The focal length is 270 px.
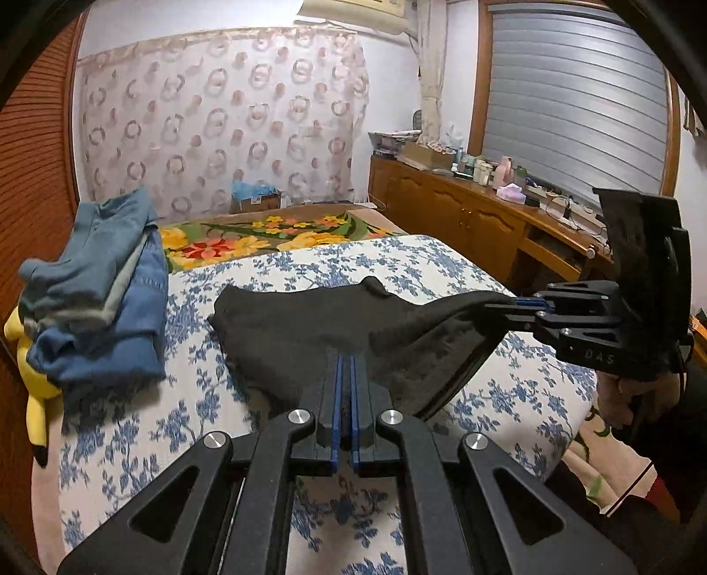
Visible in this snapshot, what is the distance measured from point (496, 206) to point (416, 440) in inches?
56.65

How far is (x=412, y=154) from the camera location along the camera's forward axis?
5.530 ft

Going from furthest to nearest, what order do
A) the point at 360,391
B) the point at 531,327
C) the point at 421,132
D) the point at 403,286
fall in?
1. the point at 421,132
2. the point at 403,286
3. the point at 531,327
4. the point at 360,391

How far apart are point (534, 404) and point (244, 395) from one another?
11.74 inches

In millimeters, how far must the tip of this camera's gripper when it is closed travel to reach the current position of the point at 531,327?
114

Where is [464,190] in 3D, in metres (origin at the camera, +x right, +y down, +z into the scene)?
(0.659, -0.593, 1.343)

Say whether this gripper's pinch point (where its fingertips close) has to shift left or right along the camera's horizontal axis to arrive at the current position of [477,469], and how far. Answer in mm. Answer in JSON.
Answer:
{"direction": "right", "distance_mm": 32}

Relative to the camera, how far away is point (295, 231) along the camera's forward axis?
116.6 centimetres

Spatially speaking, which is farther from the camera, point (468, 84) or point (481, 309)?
point (468, 84)

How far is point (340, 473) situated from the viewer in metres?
0.17

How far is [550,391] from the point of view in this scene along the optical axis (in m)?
0.24

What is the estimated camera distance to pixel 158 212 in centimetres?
159.8

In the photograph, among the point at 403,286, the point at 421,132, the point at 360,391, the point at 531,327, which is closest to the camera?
the point at 360,391

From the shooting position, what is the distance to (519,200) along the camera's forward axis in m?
1.20

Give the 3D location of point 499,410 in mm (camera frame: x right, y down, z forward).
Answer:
(153, 113, 225)

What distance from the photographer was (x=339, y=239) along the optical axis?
44.87 inches

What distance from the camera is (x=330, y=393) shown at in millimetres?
86

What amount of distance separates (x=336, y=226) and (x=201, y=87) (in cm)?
146.6

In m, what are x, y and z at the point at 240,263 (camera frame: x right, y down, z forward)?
(-0.168, -0.053, 0.410)

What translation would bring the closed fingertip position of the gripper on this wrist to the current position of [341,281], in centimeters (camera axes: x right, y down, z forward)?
(-0.7, -5.7, 26.0)

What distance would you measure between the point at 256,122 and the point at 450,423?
2053mm

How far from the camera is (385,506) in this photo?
0.500 ft

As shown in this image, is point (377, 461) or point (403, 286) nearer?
point (377, 461)

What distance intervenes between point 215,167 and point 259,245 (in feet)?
3.59

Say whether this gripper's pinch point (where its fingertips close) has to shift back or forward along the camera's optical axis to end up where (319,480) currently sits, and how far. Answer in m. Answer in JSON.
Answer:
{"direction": "forward", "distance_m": 0.036}

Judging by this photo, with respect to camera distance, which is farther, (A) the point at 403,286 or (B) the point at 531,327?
(A) the point at 403,286

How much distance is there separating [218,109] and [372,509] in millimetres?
2128
